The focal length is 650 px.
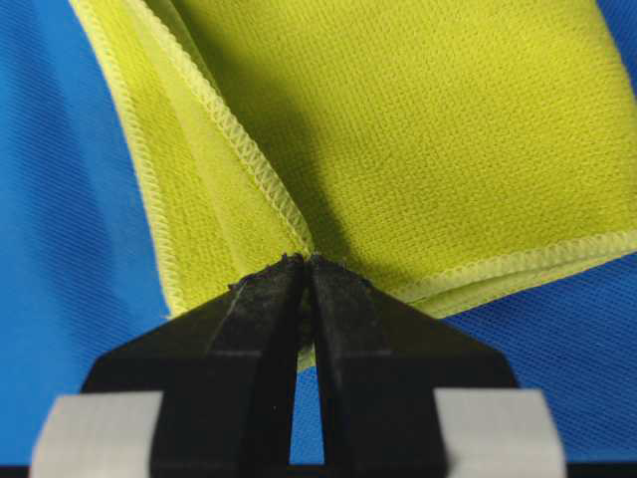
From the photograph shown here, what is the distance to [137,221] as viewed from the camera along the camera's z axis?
0.216 m

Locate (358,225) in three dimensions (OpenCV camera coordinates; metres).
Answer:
(0.012, -0.006, 0.180)

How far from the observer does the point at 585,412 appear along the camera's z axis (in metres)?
0.199

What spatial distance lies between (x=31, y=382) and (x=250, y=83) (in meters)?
0.126

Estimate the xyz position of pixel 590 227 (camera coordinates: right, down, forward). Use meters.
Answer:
(0.074, -0.006, 0.174)

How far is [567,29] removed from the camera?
0.600ft

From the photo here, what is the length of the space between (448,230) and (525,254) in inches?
0.84

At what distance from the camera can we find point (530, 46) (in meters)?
0.184

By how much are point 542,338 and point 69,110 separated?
0.567 feet

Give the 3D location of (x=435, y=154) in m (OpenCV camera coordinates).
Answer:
(0.034, -0.026, 0.181)

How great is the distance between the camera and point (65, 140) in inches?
8.72

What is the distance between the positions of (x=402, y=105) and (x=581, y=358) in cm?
9.5

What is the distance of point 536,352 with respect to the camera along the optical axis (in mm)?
200

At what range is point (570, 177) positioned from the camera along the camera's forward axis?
0.582 ft

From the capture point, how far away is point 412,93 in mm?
185

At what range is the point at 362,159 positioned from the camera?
18.3cm

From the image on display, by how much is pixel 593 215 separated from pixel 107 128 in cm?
15.5

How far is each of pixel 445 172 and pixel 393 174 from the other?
14mm
